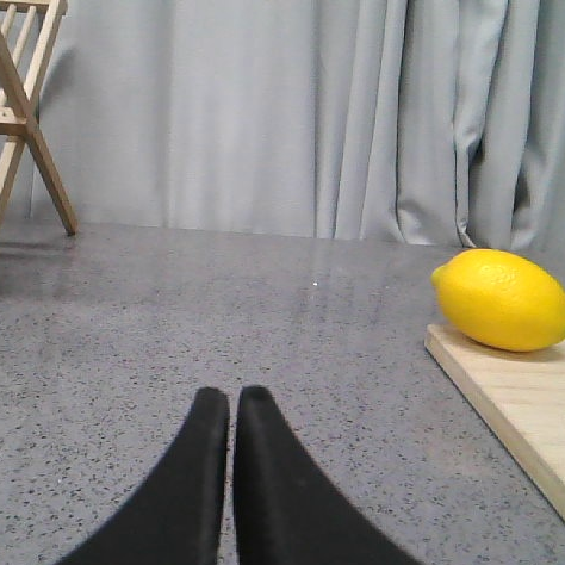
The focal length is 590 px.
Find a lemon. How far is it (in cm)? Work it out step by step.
Pixel: (497, 295)
Edge pixels: (491, 346), (514, 254)
Apparent size = √((514 - 491)² + (346 - 254)²) = 95 px
Physical size ≈ 6.3 cm
Depth = focal length · physical size / apparent size = 590 · 6.3 / 95 = 39.1 cm
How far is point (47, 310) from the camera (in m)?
0.474
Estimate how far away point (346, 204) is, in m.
0.761
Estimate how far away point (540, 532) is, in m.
0.260
